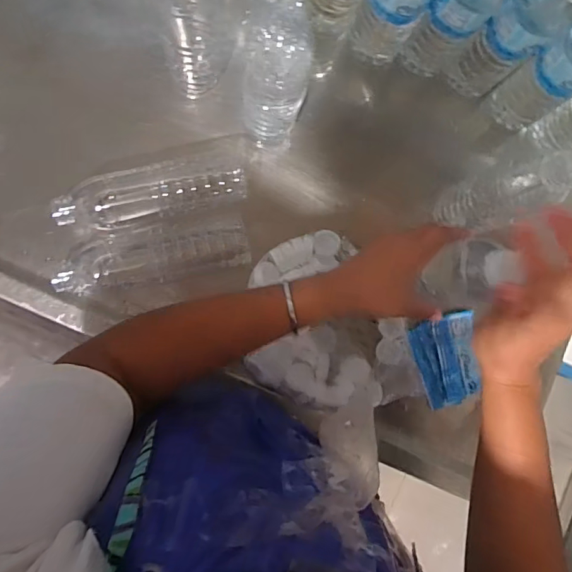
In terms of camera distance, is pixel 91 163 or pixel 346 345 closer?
pixel 346 345

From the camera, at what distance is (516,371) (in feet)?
1.25

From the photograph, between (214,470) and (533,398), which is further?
(533,398)

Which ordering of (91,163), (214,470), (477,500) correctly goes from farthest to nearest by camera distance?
(91,163)
(477,500)
(214,470)

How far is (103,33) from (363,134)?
1.273 ft

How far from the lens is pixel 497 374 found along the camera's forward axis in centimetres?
38.9

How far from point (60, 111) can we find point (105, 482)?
1.859ft

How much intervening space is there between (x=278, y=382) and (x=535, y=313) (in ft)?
0.89

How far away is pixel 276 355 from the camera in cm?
51.6

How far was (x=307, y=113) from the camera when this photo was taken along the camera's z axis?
58.2 cm

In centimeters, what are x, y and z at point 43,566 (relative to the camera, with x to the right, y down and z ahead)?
(-10.6, 12.3, 20.6)

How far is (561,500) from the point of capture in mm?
1521

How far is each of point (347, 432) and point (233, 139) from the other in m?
0.37

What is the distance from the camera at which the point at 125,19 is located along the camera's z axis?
648 mm

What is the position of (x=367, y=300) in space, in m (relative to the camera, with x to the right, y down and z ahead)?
(0.076, 0.014, 0.443)

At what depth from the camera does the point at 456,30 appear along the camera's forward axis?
46.4cm

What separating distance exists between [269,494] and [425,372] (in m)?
0.32

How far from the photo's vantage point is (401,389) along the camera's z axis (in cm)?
55.1

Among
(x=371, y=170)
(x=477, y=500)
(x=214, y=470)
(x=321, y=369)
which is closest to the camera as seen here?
(x=214, y=470)

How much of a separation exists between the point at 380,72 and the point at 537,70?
0.18 meters

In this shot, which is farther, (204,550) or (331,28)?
(331,28)

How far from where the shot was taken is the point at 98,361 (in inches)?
14.34

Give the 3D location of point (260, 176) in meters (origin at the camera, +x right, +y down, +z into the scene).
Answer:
(-0.031, -0.133, 0.573)
